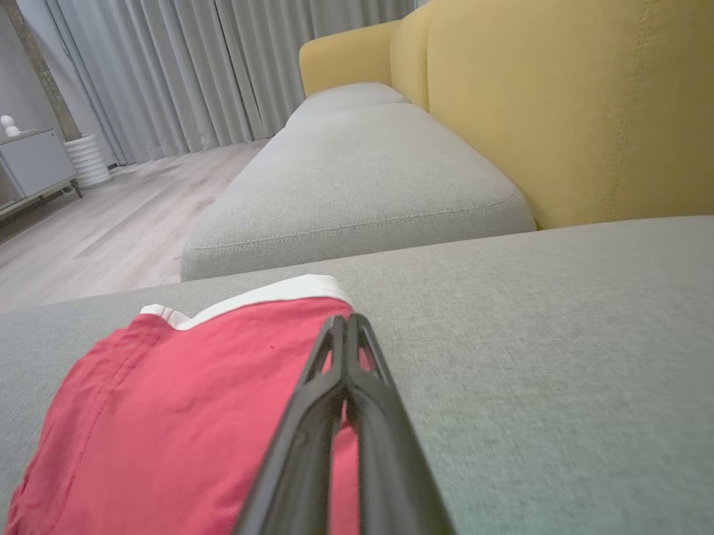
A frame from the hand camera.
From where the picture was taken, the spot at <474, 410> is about 176 millimetres away.
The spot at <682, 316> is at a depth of 219 millimetres.
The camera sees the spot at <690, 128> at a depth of 411 millimetres.
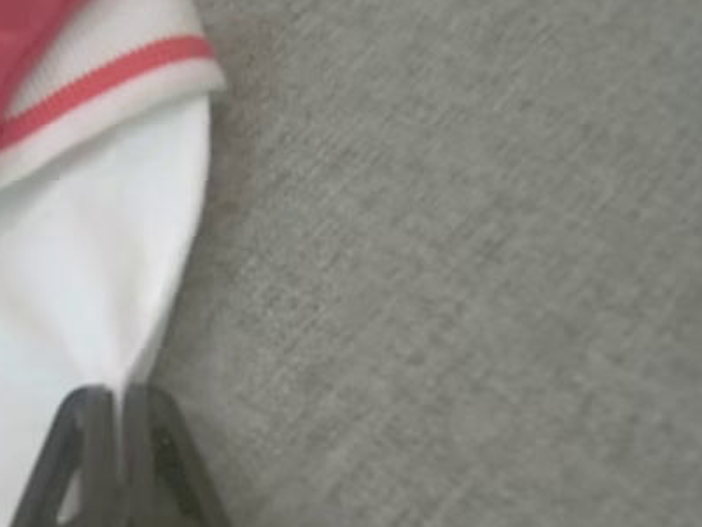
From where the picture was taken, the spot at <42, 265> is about 111 millimetres away.
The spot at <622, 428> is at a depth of 103 millimetres.
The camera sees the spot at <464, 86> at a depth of 130 millimetres.
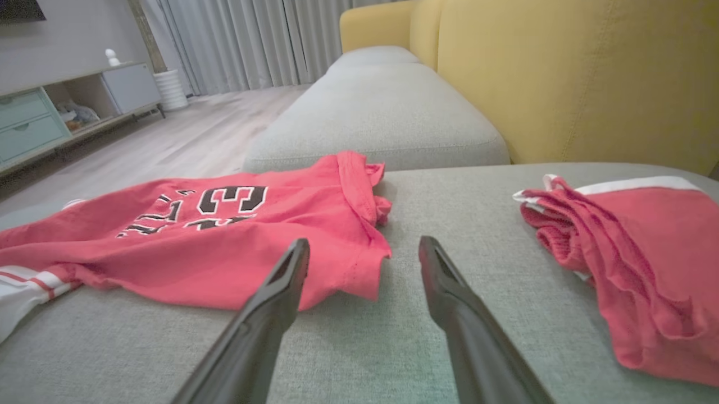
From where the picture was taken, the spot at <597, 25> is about 360 millimetres away.
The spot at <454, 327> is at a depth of 74 millimetres.
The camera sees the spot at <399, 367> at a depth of 145 millimetres.
